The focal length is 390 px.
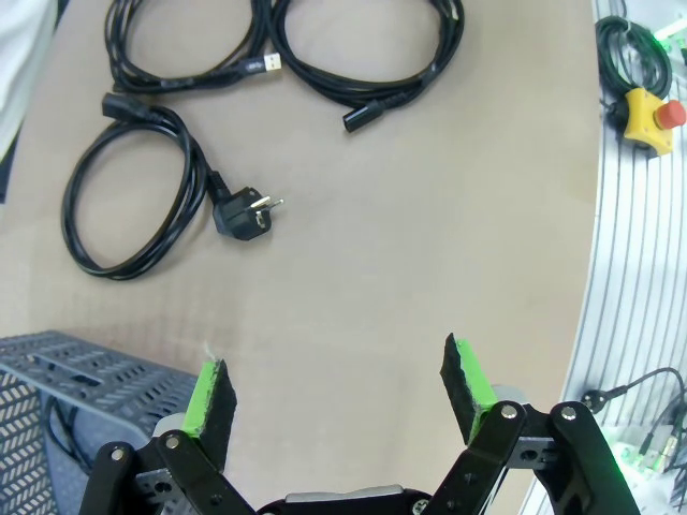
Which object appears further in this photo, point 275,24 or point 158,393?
point 275,24

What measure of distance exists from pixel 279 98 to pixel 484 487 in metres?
0.311

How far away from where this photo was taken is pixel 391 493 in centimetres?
7.7

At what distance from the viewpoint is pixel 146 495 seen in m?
0.083

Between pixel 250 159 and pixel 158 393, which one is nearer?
pixel 158 393

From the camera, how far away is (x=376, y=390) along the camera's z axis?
12.10 inches

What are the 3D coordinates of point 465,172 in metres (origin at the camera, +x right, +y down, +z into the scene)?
(0.099, -0.075, 0.304)

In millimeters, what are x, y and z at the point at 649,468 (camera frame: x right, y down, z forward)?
(423, 285, 363)

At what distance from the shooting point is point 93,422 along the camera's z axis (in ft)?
1.006

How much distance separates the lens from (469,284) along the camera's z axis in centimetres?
30.6

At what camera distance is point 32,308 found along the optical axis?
309mm

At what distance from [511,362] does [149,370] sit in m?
0.306

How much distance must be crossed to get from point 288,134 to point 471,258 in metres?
0.180

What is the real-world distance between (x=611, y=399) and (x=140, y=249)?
23.19 inches

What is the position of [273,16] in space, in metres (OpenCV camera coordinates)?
(-0.063, -0.217, 0.291)

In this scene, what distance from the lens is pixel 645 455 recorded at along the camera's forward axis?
39.1 cm

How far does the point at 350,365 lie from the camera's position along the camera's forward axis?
0.307 meters

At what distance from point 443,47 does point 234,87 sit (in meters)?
0.183

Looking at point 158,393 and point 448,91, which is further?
point 448,91

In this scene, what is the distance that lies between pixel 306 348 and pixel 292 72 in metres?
0.232

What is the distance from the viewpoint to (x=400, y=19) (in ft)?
0.990
